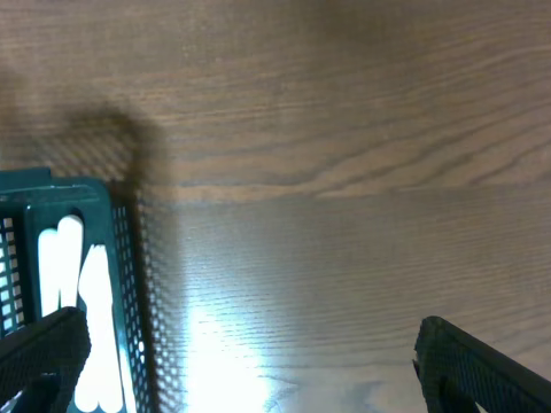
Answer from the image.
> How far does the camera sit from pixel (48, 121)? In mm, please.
Roughly 334 mm.
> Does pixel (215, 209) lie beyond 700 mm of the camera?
Nope.
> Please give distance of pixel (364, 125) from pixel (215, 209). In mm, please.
Roughly 159 mm.
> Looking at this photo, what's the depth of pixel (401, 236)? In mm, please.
Roughly 359 mm.
